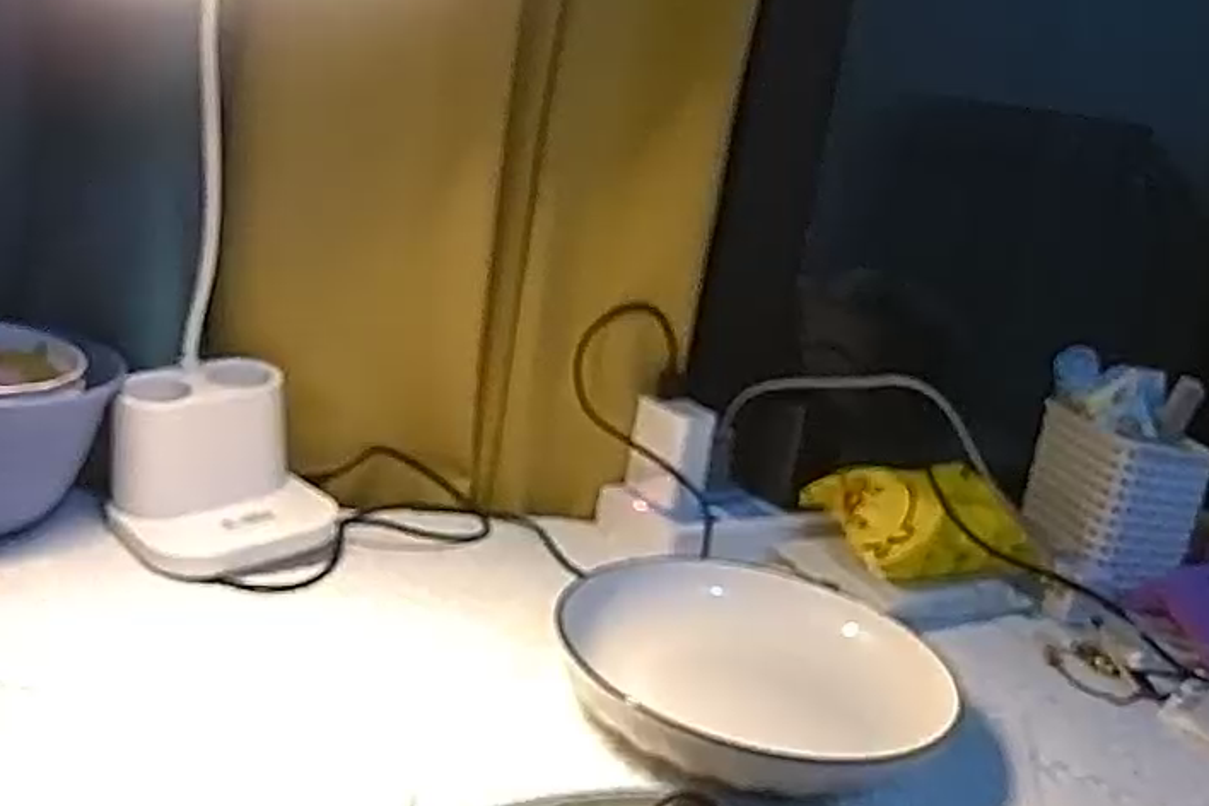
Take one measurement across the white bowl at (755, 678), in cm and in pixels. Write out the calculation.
Actual size ≈ 17.2 cm
Opposite edges: (563, 649), (960, 709)
Size in pixels = √((960 − 563)² + (709 − 649)²) = 402 px
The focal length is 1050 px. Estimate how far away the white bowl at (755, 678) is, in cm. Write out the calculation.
Distance = focal length × actual size ÷ size in pixels = 1050 × 17.2 ÷ 402 = 44.9 cm
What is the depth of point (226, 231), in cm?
50.5
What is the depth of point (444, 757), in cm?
37.2
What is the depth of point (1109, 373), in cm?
60.8
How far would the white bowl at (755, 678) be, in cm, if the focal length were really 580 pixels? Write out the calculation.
Distance = focal length × actual size ÷ size in pixels = 580 × 17.2 ÷ 402 = 24.8 cm
